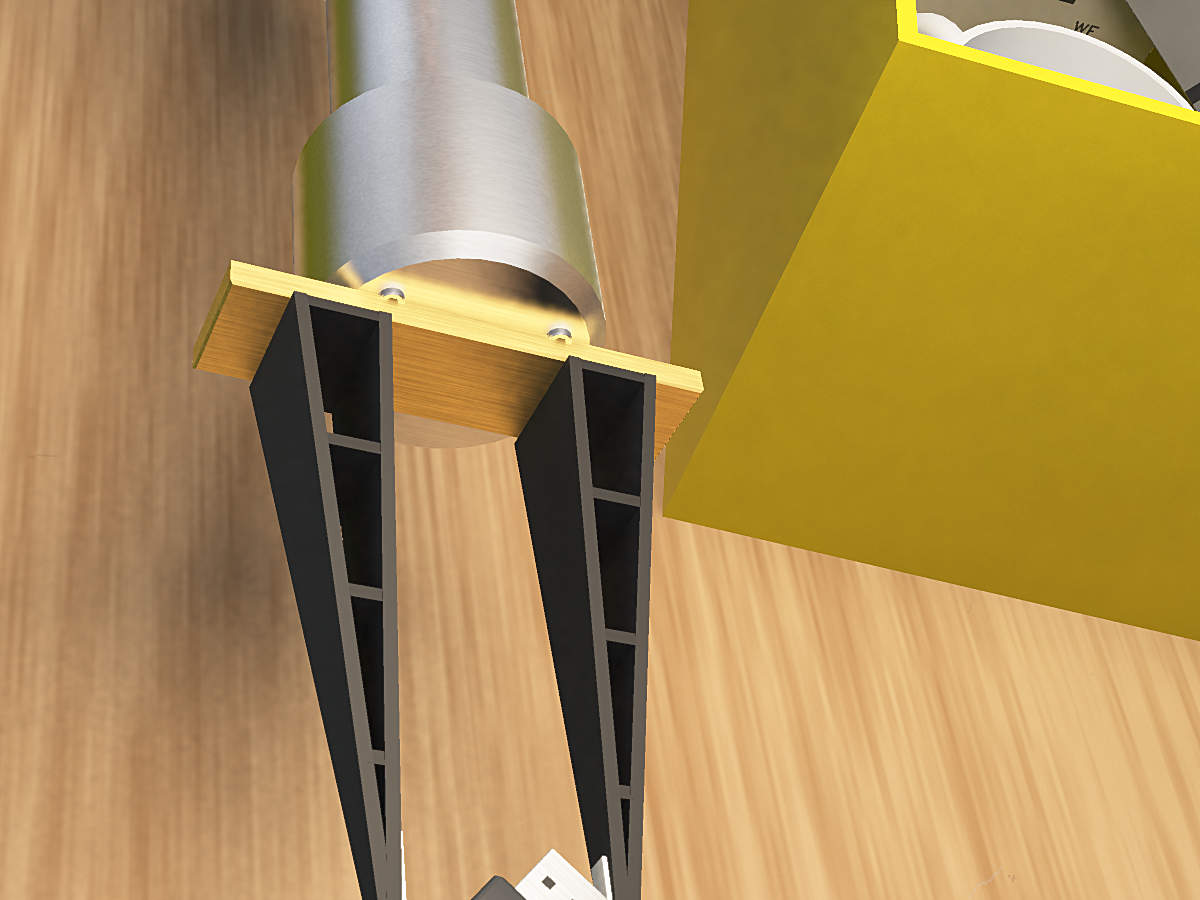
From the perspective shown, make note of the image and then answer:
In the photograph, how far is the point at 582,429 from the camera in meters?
0.363

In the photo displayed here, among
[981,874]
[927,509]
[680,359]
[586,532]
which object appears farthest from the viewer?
[680,359]

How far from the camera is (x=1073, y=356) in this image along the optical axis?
1.610ft

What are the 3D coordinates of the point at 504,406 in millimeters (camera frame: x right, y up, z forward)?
(-18, 8, 381)

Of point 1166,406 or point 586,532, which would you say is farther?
point 1166,406

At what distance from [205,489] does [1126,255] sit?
237 millimetres

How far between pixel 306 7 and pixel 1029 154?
0.948ft

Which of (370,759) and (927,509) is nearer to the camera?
(370,759)

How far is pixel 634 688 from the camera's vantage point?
334 mm

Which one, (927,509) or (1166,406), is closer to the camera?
(1166,406)

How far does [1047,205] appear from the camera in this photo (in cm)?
45.5

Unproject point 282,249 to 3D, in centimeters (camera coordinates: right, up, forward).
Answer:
(-9.2, 5.8, 57.1)

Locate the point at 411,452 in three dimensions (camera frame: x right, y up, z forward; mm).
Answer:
(-51, -1, 536)

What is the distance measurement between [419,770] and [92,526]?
0.339 feet

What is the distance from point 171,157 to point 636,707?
1.025 feet

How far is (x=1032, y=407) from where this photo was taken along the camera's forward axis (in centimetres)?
50.5

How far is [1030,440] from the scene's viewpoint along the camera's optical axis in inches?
20.26

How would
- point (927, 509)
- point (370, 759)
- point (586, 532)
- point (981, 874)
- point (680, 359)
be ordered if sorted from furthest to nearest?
1. point (680, 359)
2. point (927, 509)
3. point (981, 874)
4. point (586, 532)
5. point (370, 759)

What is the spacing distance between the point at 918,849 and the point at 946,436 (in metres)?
0.107

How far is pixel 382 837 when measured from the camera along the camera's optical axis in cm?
29.7

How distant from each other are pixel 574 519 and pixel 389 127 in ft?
0.282

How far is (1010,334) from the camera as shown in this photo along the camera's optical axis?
1.596 feet

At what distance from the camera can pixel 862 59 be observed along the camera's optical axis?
0.449m
